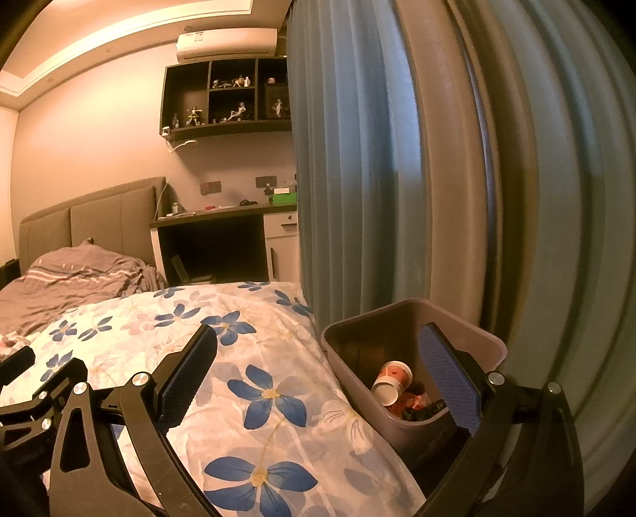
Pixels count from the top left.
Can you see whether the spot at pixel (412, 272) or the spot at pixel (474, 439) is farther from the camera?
the spot at pixel (412, 272)
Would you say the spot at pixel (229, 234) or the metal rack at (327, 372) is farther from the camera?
I'd need a view that shows the metal rack, and this one doesn't.
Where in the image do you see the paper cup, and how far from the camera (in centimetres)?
(391, 381), 38.9 cm
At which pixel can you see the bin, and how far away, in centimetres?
(414, 427), 19.7 cm
